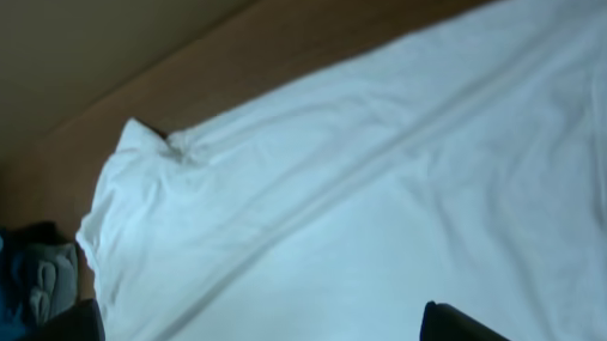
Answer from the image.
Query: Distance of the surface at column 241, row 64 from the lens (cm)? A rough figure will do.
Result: Close to 50 centimetres.
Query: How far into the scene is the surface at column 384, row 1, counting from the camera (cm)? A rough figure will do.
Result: Approximately 41 centimetres.
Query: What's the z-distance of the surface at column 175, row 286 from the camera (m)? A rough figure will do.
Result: It's 0.51 metres away.
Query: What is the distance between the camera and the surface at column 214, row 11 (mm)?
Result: About 505 millimetres from the camera.
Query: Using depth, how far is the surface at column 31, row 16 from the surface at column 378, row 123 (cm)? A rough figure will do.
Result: About 43 centimetres apart.
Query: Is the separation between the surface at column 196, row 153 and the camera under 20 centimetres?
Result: no
